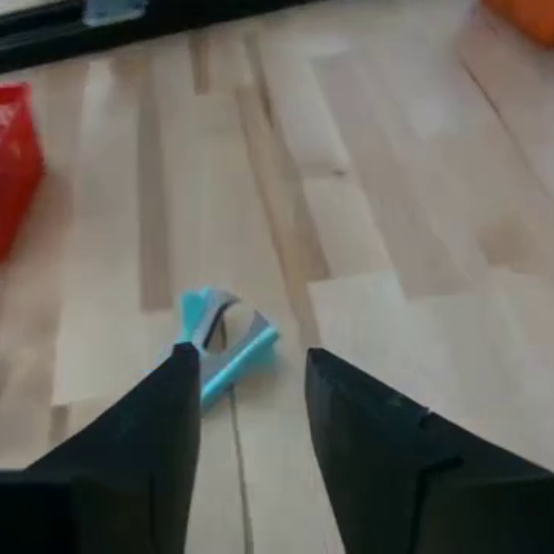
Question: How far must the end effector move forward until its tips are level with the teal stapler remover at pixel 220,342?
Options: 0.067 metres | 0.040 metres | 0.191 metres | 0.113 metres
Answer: 0.113 metres

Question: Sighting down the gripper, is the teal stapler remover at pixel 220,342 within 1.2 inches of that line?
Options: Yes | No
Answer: No

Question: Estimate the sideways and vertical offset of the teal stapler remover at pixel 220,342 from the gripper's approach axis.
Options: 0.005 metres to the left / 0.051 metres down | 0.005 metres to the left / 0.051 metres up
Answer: 0.005 metres to the left / 0.051 metres down

